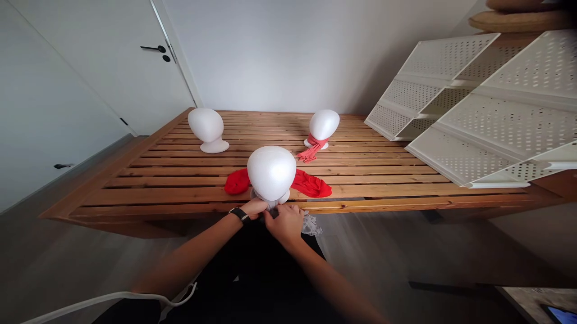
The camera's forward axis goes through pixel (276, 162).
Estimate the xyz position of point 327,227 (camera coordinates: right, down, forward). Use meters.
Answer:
(0.354, 0.602, 0.972)

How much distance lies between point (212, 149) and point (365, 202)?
0.824 metres

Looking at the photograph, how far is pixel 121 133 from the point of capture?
1602 millimetres

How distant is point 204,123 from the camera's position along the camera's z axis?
67.4 cm

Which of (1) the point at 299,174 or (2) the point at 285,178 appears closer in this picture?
(2) the point at 285,178

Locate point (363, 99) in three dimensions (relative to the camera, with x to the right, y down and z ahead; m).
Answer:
(0.939, -0.912, 1.516)

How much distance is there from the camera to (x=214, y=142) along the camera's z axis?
0.778m

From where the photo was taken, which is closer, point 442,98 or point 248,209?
point 248,209

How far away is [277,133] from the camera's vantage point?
3.378 ft

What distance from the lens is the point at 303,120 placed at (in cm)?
128.0

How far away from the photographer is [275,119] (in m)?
1.229

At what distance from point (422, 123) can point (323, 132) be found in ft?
3.499

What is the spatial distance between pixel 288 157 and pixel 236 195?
32.4 cm

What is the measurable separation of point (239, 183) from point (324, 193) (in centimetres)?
36.9

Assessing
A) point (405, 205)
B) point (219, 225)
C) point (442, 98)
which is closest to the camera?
point (219, 225)

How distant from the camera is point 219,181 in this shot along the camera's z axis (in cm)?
64.6

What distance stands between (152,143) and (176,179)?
0.452 metres

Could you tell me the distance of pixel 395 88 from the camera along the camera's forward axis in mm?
990

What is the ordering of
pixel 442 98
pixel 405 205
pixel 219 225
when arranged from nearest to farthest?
pixel 219 225 → pixel 405 205 → pixel 442 98

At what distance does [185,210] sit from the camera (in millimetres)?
527

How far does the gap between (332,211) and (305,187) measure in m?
0.172

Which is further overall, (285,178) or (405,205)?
(405,205)

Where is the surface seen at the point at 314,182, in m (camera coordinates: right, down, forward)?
(0.167, 0.120, 0.622)
